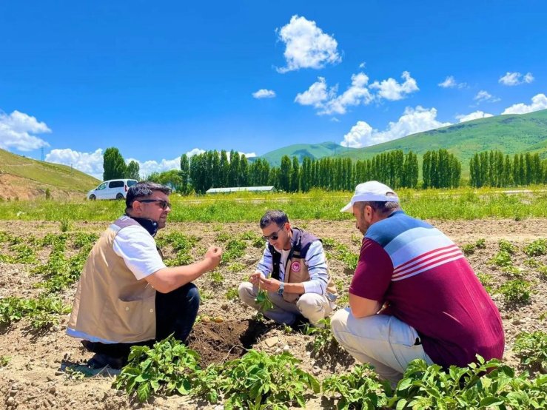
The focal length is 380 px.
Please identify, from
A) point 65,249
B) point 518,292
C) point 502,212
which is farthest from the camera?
point 502,212

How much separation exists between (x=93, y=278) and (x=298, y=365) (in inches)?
74.6

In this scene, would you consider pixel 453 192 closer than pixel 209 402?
No

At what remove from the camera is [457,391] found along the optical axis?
2085 mm

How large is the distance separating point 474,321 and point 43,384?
3.17 meters

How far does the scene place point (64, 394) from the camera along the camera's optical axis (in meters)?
2.79

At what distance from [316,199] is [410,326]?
1678 cm

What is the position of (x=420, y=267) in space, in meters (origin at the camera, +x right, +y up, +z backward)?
(0.93, -0.39, -2.40)

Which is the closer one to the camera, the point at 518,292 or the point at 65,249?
the point at 518,292

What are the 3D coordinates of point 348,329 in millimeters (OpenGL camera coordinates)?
(570, -951, -2908)

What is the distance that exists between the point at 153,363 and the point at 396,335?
174 centimetres

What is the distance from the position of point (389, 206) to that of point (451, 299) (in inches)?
29.1

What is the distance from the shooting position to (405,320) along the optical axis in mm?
2640

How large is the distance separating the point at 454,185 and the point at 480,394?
76.4 m

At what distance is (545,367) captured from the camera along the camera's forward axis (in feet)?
9.87

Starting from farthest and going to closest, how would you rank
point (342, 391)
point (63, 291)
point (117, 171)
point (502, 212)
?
point (117, 171) > point (502, 212) > point (63, 291) > point (342, 391)

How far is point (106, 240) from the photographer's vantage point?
3122mm

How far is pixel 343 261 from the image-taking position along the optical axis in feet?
23.8

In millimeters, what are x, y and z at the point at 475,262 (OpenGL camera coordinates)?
(3697, -1050, -6977)

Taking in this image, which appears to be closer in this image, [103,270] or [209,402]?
[209,402]

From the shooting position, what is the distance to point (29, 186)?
5041 cm

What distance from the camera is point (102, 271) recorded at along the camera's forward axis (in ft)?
10.3

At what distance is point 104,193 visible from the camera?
29341mm
